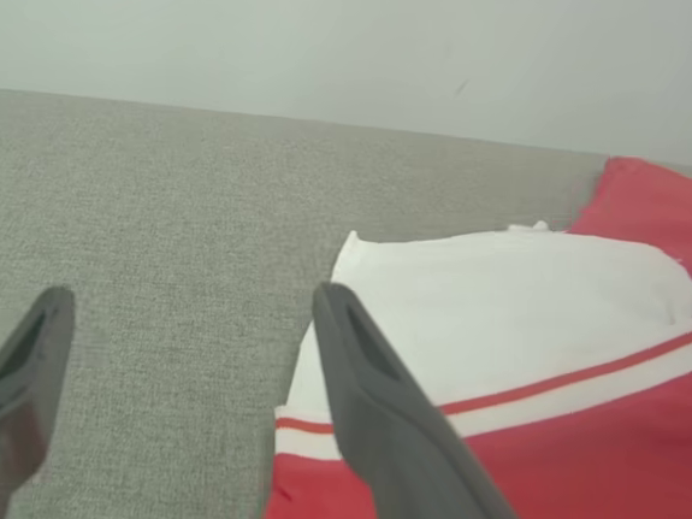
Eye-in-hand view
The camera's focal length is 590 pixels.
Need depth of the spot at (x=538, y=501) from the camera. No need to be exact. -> 20 centimeters.
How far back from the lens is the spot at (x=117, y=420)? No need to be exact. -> 19 centimeters.
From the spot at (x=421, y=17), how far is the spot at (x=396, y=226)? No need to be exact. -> 37 centimeters.
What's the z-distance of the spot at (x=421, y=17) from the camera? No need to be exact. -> 62 centimeters.
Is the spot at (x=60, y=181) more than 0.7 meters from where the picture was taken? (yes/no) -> No.
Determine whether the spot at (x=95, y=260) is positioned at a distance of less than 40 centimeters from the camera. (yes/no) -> Yes.
